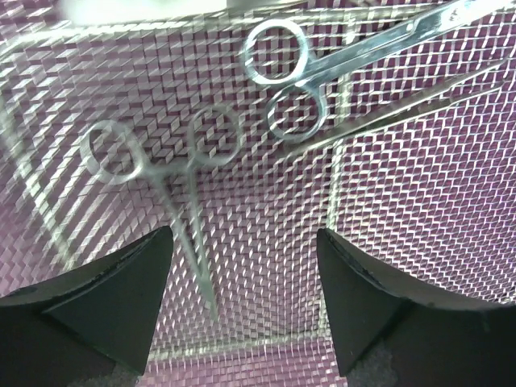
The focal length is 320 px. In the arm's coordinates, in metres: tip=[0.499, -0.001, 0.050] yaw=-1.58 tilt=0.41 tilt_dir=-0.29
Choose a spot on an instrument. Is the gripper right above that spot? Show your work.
Instrument: pixel (312, 72)
Where the gripper would land: (242, 205)
Error right in the picture ≈ 0.032 m
Error up in the picture ≈ 0.068 m
Picture right, in the arm's axes = (cos(yaw), sin(yaw)) = (cos(-1.58), sin(-1.58)) = (-0.009, -1.000)
Picture up, in the arm's axes = (-sin(yaw), cos(yaw)) = (1.000, -0.009)
Move = error right · picture right + error up · picture up = 0.032 · (-0.009, -1.000) + 0.068 · (1.000, -0.009) = (0.068, -0.033) m
New position = tip + move = (0.499, -0.001) + (0.068, -0.033) = (0.567, -0.034) m
Length of the move = √(0.068² + (-0.033)²) = 0.076 m
Lined up (within 0.02 m)? 0.076 ≥ 0.02, so no
